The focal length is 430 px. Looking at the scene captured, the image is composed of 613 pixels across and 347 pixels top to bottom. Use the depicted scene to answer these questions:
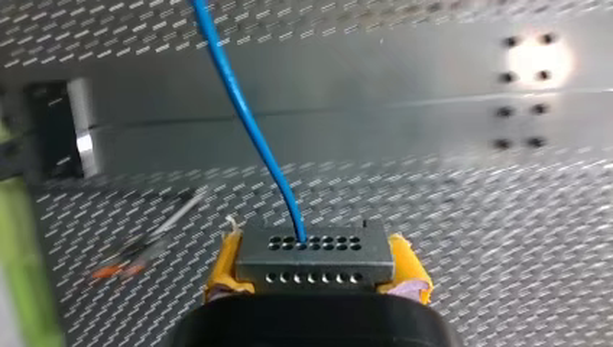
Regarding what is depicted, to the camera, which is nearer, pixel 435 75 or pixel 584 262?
pixel 435 75

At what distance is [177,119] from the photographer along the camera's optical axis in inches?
17.23

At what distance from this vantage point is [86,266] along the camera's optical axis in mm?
495

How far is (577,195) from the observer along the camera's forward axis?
1.381ft

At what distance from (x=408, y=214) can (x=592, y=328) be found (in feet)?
0.762

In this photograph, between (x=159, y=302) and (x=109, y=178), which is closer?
(x=109, y=178)

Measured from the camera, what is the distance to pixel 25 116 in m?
0.451

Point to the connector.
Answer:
(314, 260)

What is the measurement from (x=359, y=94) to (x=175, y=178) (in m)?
0.208

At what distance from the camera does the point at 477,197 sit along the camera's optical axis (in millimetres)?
430

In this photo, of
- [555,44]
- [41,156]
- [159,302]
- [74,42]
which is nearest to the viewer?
[555,44]

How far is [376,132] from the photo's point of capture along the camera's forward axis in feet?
1.382

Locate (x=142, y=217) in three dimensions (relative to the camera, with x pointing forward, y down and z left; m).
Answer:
(0.472, 0.034, 0.179)

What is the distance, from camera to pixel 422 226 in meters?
0.444

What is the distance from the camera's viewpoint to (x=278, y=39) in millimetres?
406

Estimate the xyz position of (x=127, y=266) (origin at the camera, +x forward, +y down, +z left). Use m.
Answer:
(0.308, 0.057, 0.127)

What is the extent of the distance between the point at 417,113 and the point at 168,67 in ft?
0.799

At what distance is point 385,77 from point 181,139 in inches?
8.31
